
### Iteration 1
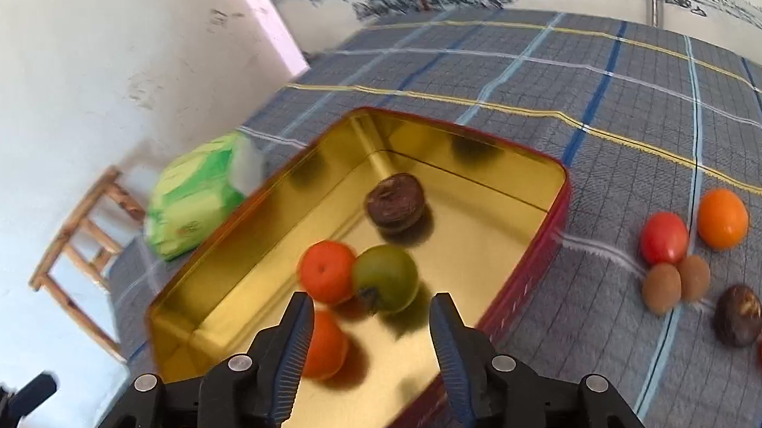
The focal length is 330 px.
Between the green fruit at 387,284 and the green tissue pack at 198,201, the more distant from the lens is the green tissue pack.

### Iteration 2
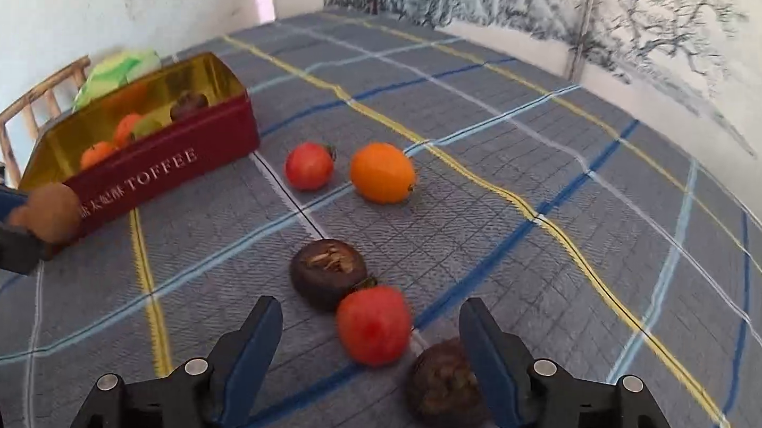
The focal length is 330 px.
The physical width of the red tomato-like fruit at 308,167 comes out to three centimetres.
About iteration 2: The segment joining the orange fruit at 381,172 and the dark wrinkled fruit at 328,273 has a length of seven centimetres.
